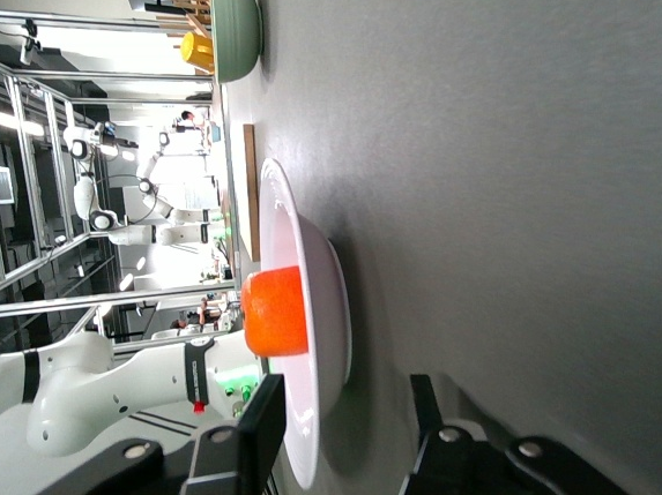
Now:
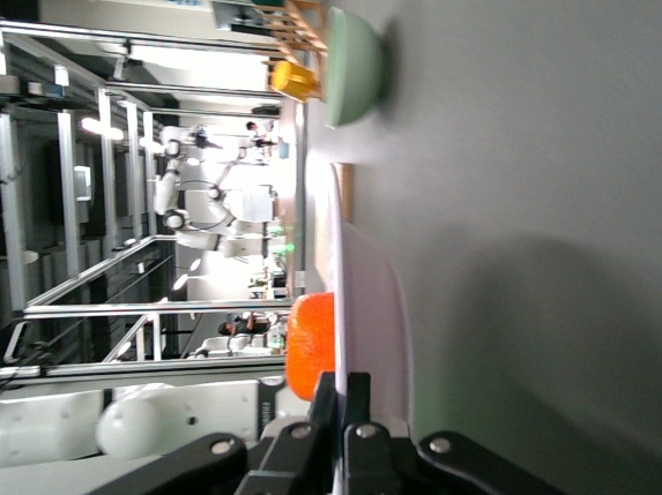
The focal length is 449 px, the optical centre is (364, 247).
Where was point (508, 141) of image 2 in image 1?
[317, 62]
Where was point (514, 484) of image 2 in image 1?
on the gripper
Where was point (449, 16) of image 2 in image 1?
out of view
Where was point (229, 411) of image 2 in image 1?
[158, 374]
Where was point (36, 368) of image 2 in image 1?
out of view
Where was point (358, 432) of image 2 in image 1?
on the gripper
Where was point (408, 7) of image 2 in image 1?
out of view
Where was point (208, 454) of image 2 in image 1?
on the gripper
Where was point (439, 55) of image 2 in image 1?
[284, 3]
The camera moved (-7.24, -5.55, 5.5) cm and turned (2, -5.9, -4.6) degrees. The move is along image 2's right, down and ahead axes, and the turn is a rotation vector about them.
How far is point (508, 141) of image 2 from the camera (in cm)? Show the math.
In image 1: (317, 62)
Lens distortion: small
Corrected for the turn = (317, 62) rotated by (-2, 5.9, 4.6) degrees = (378, 79)
Shift in x = 378 - 508 = -130 px
Pixels from centre = 378 - 364 = 14 px
Depth = (focal length × move right - pixels from centre × move ahead) / shift = (449 × (-7.24) - 14 × 5.5) / (-130) = (-3250.76 - 77) / (-130) = -3327.76 / (-130) = 25.6 cm
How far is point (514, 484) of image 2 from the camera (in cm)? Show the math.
In image 1: it moves with the camera, so can't triangulate
Estimated depth ≈ 9.5 cm
